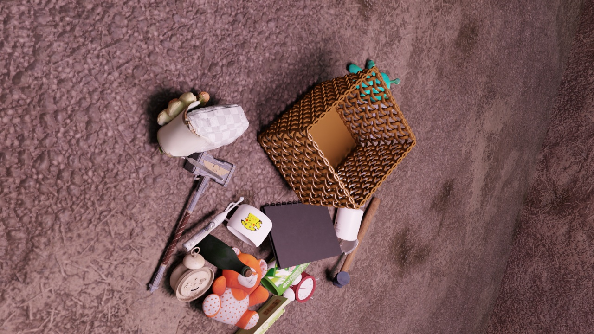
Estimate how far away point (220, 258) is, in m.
0.904
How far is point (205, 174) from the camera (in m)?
0.899
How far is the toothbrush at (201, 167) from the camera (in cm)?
83.0
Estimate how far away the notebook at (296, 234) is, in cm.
113.7
